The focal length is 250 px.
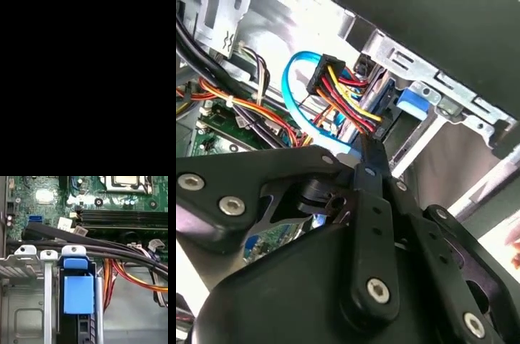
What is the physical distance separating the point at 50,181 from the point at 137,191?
0.385 ft

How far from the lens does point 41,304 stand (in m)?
0.322

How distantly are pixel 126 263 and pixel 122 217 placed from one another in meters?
0.061

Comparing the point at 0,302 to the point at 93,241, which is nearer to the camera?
the point at 93,241

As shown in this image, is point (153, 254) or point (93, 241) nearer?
point (93, 241)

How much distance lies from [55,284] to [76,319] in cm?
3.0

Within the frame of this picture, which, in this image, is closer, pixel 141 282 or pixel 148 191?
pixel 141 282

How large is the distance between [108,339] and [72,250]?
186 millimetres

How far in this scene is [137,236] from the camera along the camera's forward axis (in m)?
0.309

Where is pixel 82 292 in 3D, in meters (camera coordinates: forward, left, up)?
(0.176, 0.001, -0.023)

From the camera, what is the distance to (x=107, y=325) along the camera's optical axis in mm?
328

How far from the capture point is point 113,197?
341 millimetres

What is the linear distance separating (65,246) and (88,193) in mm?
179

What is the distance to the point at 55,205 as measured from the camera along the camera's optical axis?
0.331m

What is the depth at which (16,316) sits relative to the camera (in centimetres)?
31.6

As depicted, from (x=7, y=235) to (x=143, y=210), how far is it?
0.181m

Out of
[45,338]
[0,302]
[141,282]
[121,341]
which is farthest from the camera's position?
[121,341]

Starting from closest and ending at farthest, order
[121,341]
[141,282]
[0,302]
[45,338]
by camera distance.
[45,338]
[141,282]
[0,302]
[121,341]

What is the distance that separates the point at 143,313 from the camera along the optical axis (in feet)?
1.104

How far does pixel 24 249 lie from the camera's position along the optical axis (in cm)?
17.8

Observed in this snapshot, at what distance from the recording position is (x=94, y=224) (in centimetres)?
33.2

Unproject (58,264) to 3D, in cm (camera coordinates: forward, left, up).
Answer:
(18.5, 1.9, -0.4)

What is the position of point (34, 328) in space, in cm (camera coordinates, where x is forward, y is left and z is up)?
(31.6, 6.3, -8.7)
